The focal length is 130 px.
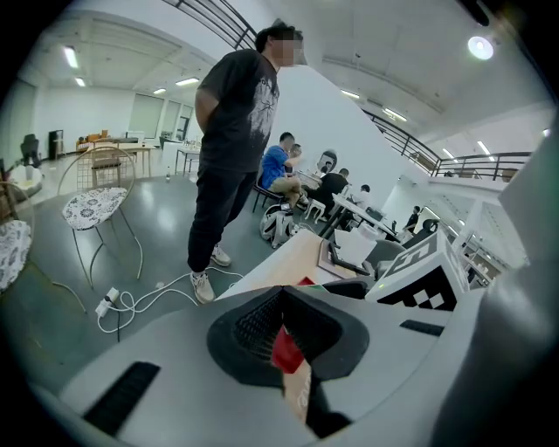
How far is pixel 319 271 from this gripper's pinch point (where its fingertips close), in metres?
0.305

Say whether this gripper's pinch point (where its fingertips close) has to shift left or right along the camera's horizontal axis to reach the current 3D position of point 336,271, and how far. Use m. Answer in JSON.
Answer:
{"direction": "right", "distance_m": 0.169}

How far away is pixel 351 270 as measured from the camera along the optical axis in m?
0.389

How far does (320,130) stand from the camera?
2.601 meters

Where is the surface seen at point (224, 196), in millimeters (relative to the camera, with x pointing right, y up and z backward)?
(-262, 120, -581)

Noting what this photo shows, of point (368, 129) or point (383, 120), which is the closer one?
point (368, 129)

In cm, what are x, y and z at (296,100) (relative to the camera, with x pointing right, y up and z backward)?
(39.0, 293.7, -249.0)

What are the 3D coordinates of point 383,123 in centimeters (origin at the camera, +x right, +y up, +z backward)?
(346.2, 335.0, -313.1)

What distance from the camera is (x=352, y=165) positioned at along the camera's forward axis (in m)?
2.639

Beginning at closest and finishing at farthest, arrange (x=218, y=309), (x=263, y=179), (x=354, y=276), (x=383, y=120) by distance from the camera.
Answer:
(x=218, y=309)
(x=354, y=276)
(x=263, y=179)
(x=383, y=120)

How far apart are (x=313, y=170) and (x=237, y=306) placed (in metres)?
3.270

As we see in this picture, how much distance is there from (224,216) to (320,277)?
0.533 metres

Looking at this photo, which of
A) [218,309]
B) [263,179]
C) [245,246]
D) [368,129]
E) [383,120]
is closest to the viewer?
[218,309]

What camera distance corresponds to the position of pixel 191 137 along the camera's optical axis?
11.570 feet

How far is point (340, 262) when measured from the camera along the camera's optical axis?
1.283ft

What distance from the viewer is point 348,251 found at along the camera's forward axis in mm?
401

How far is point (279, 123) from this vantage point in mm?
2792

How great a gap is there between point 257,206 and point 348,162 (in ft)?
7.485

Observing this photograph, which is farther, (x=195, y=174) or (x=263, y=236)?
(x=195, y=174)

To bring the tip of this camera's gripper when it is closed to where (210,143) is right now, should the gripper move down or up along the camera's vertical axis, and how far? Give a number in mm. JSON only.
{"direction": "up", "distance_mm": 386}

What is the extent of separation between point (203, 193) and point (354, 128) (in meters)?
3.346

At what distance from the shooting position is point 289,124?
273.7cm

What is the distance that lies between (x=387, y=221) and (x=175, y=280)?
5.761 m

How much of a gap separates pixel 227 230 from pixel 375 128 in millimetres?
3601

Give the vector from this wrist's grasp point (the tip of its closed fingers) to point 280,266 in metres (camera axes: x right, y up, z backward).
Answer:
(-0.007, -0.065, -0.231)

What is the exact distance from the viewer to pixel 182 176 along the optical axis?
2170 millimetres

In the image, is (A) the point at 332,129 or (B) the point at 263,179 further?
(A) the point at 332,129
